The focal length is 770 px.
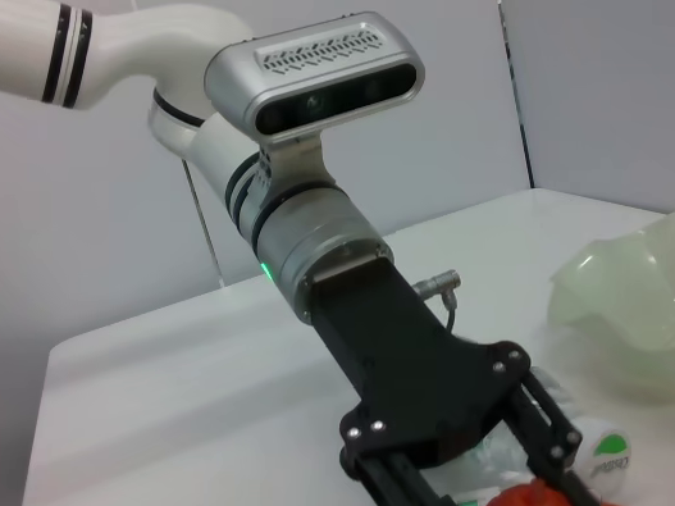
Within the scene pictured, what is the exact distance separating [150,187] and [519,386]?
61.9cm

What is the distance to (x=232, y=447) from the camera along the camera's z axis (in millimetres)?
525

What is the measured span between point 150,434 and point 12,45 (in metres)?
0.292

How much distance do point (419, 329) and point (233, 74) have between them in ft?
0.436

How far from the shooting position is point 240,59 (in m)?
0.329

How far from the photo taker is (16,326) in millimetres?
843

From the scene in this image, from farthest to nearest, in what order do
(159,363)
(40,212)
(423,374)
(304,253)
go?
(40,212), (159,363), (304,253), (423,374)

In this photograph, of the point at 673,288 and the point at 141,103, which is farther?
the point at 141,103

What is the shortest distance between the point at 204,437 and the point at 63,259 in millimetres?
373

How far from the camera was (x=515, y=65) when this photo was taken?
0.925 metres

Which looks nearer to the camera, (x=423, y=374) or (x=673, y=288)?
(x=423, y=374)

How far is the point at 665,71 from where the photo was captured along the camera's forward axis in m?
0.699

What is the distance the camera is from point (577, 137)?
2.825ft

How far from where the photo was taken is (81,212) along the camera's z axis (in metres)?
0.835

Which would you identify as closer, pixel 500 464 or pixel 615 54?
pixel 500 464

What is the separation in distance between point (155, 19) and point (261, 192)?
0.131m

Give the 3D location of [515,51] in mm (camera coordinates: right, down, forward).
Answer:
(211, -238, 914)

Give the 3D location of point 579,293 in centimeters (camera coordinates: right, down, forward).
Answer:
(16.1, 2.7, 51.3)

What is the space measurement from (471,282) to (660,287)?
199mm

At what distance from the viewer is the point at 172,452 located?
54.0 centimetres

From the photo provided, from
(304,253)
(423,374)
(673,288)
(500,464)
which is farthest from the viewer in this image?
(673,288)

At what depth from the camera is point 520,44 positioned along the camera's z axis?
2.951ft

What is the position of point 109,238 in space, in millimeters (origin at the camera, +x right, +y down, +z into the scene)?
(-246, -15, 850)
